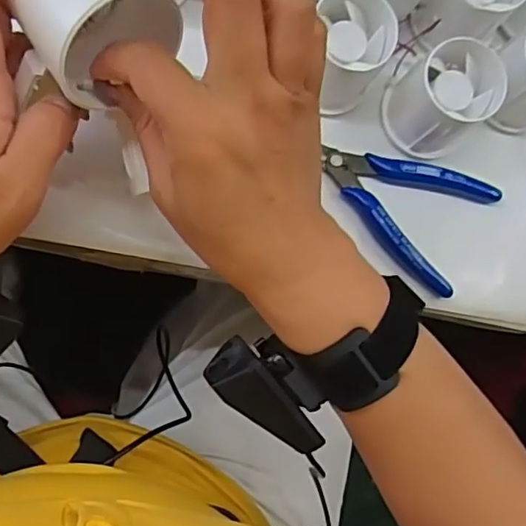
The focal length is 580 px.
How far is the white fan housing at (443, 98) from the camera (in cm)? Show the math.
Endpoints: (386, 135), (504, 63)
Real size ≈ 8.4 cm
Size in the image = √((504 − 386)² + (135 − 63)²) = 138 px
Depth = focal length × real size ÷ size in the image = 580 × 8.4 ÷ 138 = 35.3 cm
